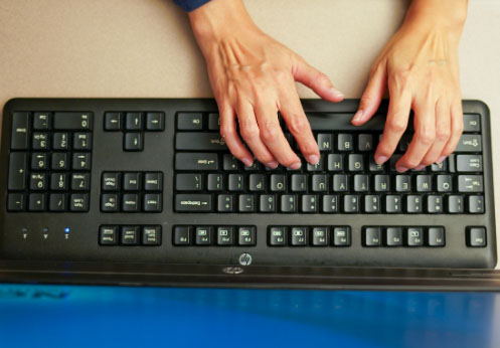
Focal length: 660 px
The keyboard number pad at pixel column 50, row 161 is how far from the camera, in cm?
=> 62.4
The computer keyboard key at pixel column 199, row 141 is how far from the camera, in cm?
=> 62.5
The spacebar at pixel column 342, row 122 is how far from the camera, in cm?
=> 62.0
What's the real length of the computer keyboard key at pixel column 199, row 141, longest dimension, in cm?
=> 4.9
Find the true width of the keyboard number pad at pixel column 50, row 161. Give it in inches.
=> 3.1
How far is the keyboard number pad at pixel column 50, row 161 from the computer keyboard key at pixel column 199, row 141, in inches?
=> 5.6
